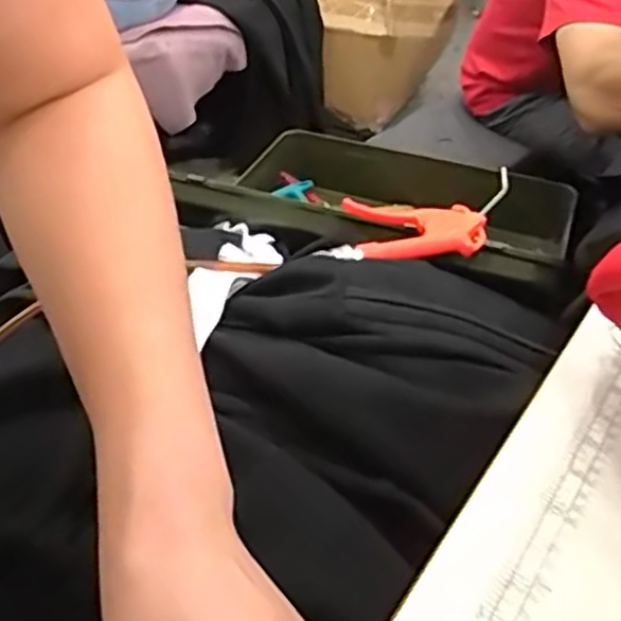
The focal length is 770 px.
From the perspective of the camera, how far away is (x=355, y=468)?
0.54 m

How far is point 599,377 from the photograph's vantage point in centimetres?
50.9

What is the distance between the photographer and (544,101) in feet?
4.03

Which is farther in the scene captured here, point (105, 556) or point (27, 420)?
point (27, 420)

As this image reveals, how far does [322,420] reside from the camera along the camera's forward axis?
1.793 ft

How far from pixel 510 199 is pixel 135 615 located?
0.94m

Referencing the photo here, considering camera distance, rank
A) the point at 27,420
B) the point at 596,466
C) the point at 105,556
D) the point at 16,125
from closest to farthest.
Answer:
the point at 105,556, the point at 16,125, the point at 596,466, the point at 27,420

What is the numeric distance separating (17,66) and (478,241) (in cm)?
48.0

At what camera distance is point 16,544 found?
1.618 feet

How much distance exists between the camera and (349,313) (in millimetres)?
591

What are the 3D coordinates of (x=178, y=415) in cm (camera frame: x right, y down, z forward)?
(-4.9, 3.7, 28.9)

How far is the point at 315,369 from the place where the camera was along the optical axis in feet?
1.84

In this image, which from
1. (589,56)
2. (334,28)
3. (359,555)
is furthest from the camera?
(334,28)

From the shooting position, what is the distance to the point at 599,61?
0.85 m

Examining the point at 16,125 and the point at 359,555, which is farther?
the point at 359,555

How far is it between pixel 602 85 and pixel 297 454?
22.39 inches

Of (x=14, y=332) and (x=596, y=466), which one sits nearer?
(x=596, y=466)

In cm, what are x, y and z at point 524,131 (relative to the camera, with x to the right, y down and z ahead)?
(36.4, -30.6, 128.9)

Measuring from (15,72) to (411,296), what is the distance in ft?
1.26

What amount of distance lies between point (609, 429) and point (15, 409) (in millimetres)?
427

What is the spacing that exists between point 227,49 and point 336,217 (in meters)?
1.34

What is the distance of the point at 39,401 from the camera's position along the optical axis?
0.61 m

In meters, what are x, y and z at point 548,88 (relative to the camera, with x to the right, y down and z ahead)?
(0.385, -0.360, 1.214)
